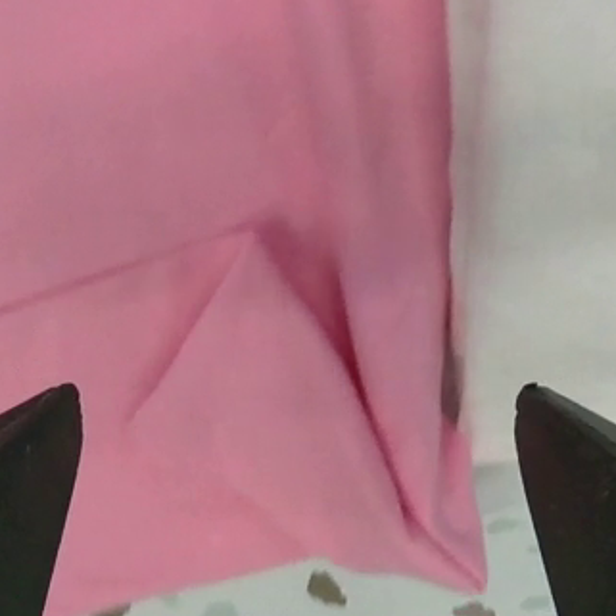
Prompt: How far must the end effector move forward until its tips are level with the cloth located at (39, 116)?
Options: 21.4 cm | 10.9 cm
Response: 10.9 cm

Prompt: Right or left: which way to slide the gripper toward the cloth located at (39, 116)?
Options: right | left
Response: left

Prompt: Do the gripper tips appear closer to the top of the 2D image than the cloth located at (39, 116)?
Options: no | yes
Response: no

